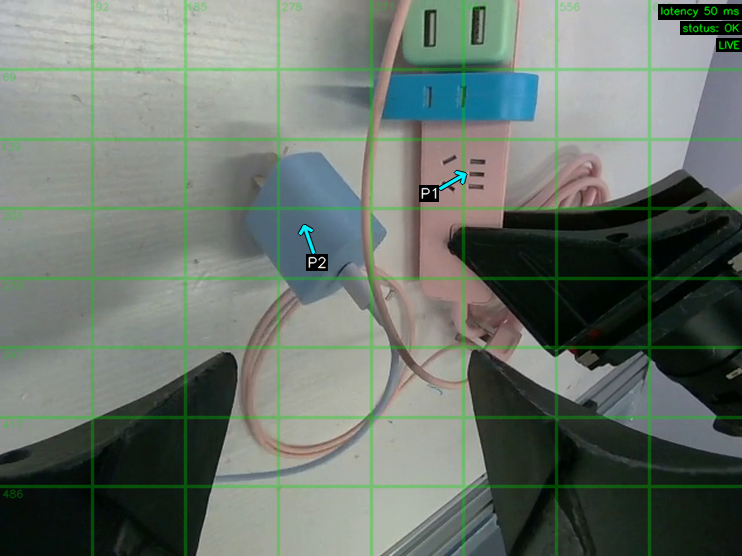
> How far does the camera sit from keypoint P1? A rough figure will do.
0.23 meters, roughly.
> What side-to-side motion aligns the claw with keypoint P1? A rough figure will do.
Close to 0.05 meters to the right.
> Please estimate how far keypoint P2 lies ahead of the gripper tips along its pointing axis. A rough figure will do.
Close to 0.04 meters.
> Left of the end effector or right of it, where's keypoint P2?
Left for keypoint P2.
